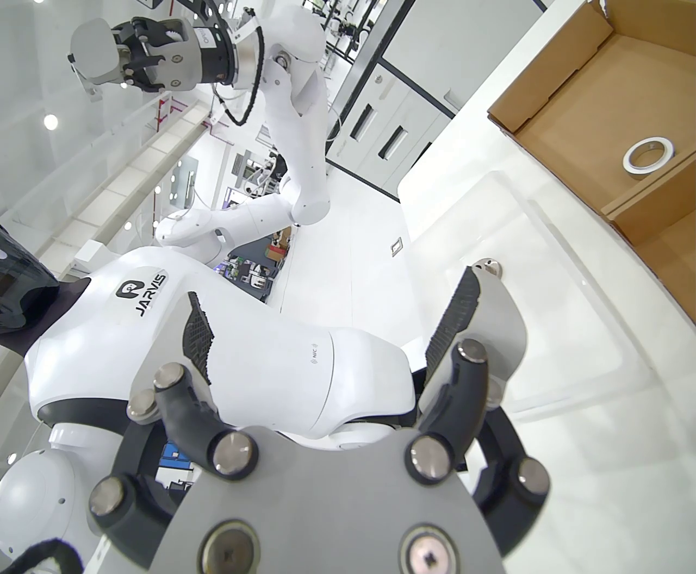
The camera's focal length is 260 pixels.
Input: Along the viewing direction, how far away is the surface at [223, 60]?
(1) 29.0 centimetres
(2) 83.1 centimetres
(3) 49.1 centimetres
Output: (1) 29.0 centimetres
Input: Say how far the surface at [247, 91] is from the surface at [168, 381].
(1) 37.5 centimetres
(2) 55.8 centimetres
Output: (1) 37.5 centimetres
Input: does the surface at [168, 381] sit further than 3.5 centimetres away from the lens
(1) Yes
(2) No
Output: (1) Yes
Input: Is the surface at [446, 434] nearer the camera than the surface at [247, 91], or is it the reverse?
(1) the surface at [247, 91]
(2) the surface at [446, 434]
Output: (2) the surface at [446, 434]
